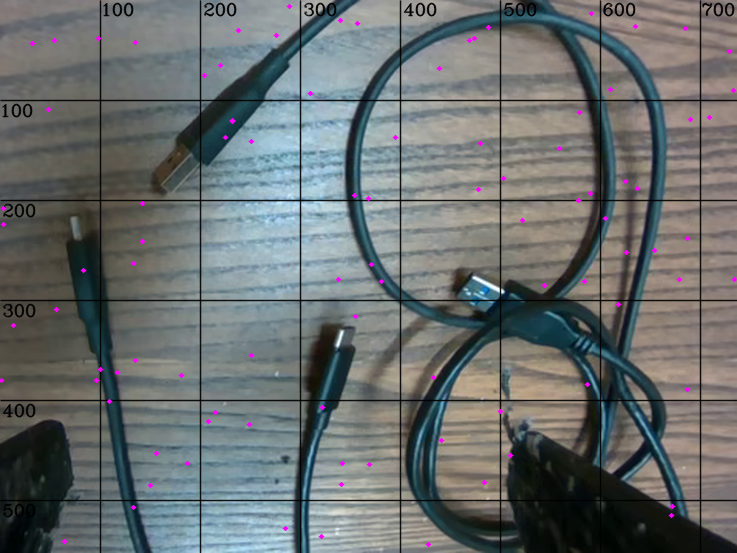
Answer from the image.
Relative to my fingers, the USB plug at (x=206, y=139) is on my left.
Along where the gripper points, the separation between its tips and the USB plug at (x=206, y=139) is seven centimetres.
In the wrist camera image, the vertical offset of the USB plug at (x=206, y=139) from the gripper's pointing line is five centimetres up.
